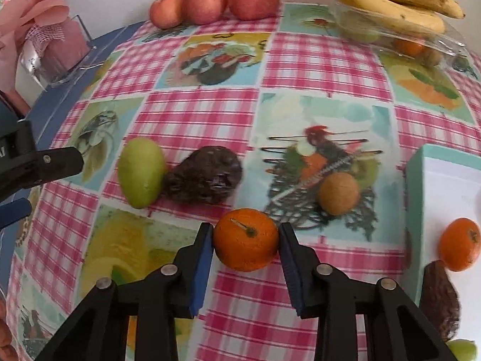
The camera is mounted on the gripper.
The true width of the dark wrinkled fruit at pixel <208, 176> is 0.03 metres.
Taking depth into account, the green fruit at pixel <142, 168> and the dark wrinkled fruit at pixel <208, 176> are 0.05 metres apart.
